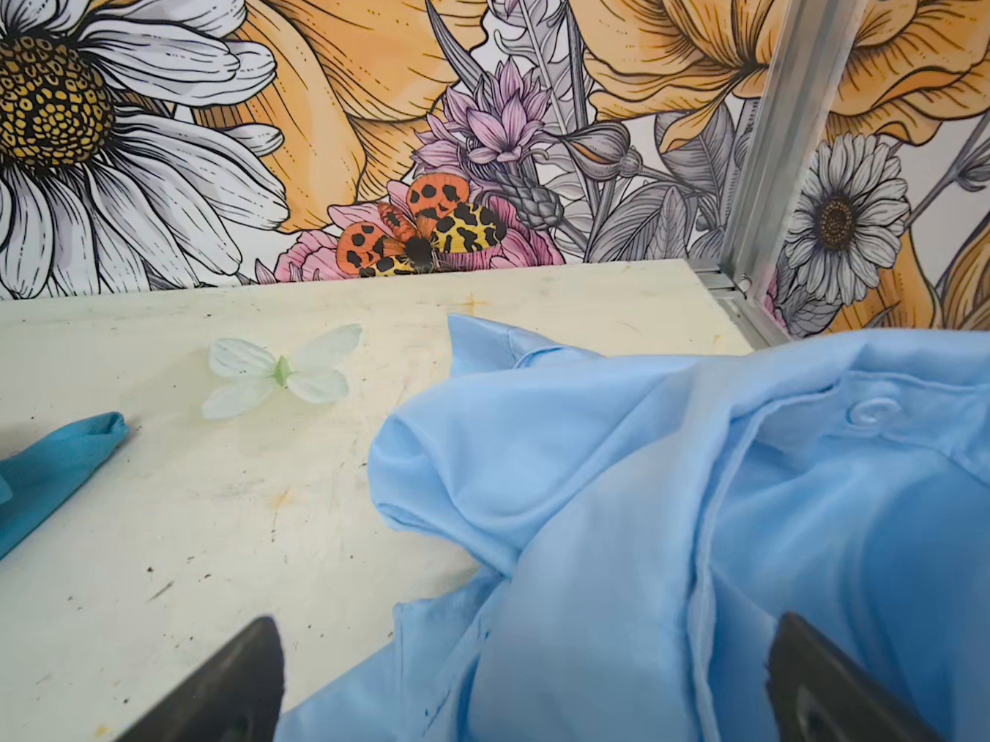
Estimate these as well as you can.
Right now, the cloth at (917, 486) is 13.8cm from the gripper tips.
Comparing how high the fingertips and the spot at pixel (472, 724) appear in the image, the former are higher.
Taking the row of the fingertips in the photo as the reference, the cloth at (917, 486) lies above it.
